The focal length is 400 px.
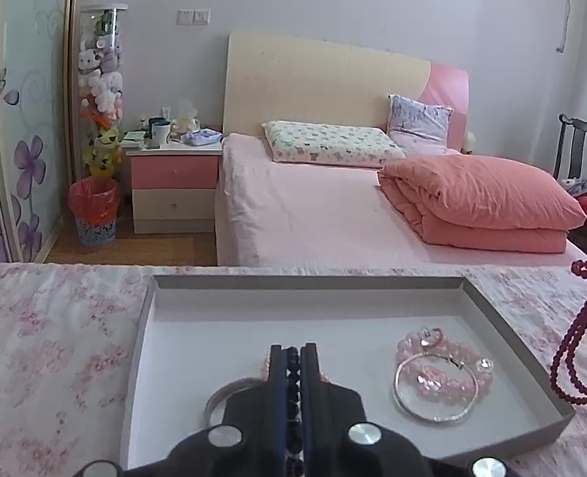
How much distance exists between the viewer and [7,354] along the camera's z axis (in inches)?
10.63

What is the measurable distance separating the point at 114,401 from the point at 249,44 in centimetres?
204.2

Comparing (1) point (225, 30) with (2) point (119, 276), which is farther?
(1) point (225, 30)

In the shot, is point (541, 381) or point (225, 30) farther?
point (225, 30)

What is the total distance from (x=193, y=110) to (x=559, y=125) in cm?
271.4

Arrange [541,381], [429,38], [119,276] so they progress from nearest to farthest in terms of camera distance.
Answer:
[541,381]
[119,276]
[429,38]

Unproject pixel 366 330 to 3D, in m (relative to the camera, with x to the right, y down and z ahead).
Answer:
(0.068, 0.086, 0.366)

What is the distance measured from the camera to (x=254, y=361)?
31.4cm

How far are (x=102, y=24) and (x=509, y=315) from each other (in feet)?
6.749

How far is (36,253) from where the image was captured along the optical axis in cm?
158.9

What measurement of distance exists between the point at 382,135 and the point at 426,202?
0.907 metres

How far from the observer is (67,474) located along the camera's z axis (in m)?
0.193

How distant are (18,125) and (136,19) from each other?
0.895m

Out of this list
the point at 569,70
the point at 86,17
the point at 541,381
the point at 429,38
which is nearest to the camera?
the point at 541,381

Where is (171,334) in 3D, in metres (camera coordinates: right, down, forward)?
(-0.105, 0.082, 0.327)

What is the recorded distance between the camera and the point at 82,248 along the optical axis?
5.871 feet

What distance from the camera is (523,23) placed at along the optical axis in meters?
2.186

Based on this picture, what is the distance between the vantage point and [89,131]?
1.849m

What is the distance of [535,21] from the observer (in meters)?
2.185

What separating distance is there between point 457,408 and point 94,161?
206.3 centimetres

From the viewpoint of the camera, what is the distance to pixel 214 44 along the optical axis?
1.956m

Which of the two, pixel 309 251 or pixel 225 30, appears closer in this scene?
pixel 309 251

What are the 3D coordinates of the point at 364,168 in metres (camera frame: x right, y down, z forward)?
(0.336, -0.333, 1.876)
